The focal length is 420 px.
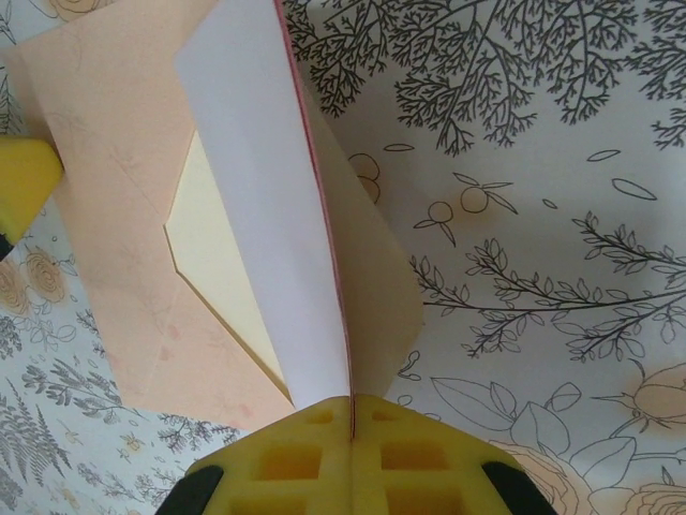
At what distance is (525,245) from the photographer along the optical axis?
0.334ft

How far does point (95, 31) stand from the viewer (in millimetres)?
136

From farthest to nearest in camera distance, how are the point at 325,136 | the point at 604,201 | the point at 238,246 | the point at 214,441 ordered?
the point at 214,441
the point at 238,246
the point at 325,136
the point at 604,201

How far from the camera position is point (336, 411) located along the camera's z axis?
0.268 ft

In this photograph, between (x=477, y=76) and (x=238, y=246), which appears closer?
(x=477, y=76)

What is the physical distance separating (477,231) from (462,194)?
1.0cm

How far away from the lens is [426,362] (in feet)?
0.412

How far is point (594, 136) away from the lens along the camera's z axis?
0.088 meters

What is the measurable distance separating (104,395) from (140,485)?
6.1 cm

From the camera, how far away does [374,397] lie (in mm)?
87

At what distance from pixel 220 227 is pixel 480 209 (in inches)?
3.33

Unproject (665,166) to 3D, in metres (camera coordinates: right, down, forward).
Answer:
(0.065, -0.018, 0.085)

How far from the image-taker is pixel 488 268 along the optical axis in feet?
0.354

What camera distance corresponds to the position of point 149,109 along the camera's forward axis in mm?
137

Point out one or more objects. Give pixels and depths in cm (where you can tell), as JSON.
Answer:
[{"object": "white red-edged paper letter", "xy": [268, 193]}, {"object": "peach paper envelope", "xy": [118, 215], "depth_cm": 16.1}]

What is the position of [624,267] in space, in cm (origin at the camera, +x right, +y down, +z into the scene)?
(6.3, 0.2, 9.4)

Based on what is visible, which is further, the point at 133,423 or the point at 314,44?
the point at 133,423

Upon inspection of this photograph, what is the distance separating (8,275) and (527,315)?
0.819 feet
